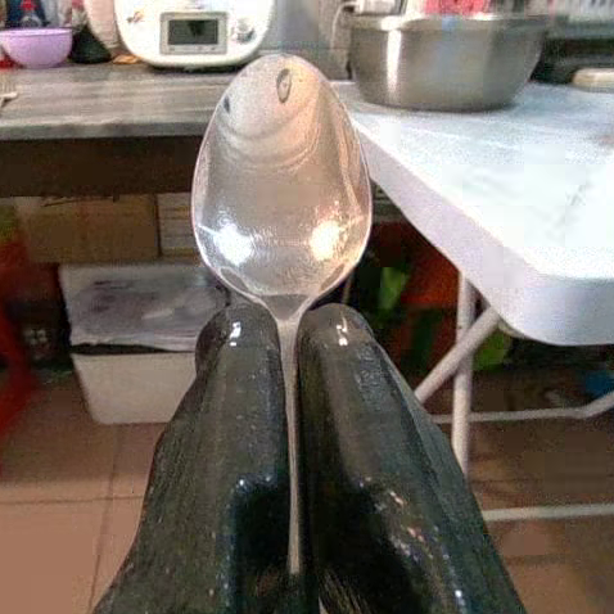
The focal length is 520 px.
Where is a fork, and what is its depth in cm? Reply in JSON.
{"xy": [9, 93], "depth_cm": 78.6}
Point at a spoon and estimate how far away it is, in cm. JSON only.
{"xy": [280, 199], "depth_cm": 11.8}
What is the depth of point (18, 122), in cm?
61.1
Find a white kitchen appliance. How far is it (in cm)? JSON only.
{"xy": [172, 32], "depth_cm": 93.7}
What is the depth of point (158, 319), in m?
1.095
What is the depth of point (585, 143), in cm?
51.9
